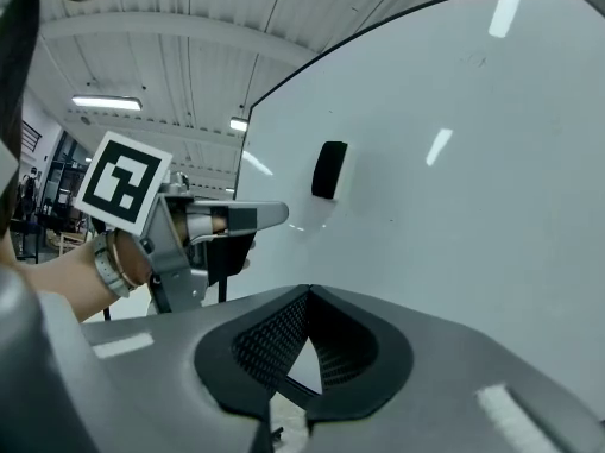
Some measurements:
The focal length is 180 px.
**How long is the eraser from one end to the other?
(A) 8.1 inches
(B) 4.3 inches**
(B)

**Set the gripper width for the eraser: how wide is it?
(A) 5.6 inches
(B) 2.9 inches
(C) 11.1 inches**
(B)

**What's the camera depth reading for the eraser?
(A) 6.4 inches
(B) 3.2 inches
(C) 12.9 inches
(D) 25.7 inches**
(C)

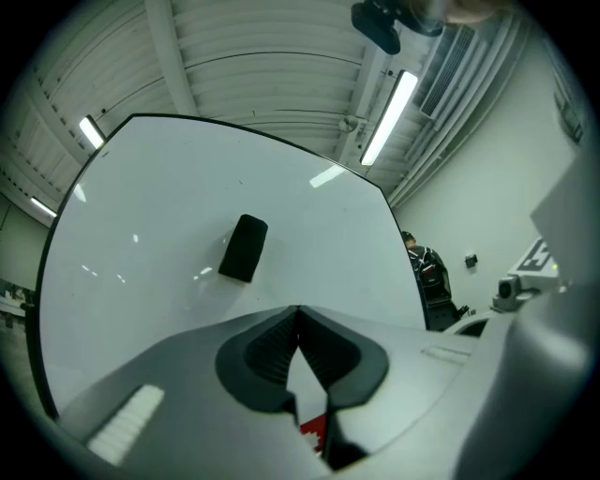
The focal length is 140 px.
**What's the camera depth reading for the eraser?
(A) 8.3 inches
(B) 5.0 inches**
(A)

